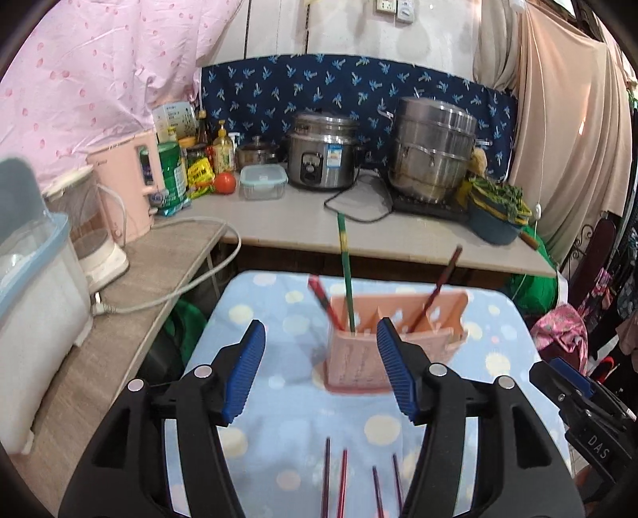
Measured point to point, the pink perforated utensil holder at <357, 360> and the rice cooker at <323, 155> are 634 mm apart.
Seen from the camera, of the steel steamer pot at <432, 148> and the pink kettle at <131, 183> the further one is the steel steamer pot.
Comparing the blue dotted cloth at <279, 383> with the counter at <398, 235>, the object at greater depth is the counter.
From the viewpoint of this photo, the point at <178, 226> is 537 mm away.
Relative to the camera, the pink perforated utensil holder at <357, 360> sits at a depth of 263 mm.
